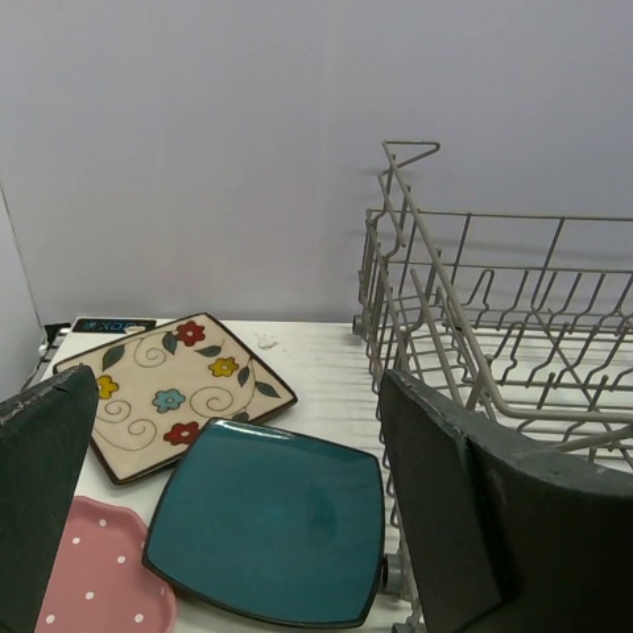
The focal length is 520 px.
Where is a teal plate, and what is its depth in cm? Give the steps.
Pixel: (268, 526)
Opposite edges: (162, 495), (381, 554)
Size in the image = √((381 - 162)² + (554 - 495)²) = 227 px
Actual size ≈ 18.6 cm
Depth = focal length × actual size / size in the image = 520 × 18.6 / 227 = 42.6 cm
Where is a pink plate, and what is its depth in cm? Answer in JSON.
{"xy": [100, 590], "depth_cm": 39.1}
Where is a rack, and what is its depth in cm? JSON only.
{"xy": [541, 319], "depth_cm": 65.0}
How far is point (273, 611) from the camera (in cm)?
36.8
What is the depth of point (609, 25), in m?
0.502
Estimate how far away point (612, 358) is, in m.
0.625
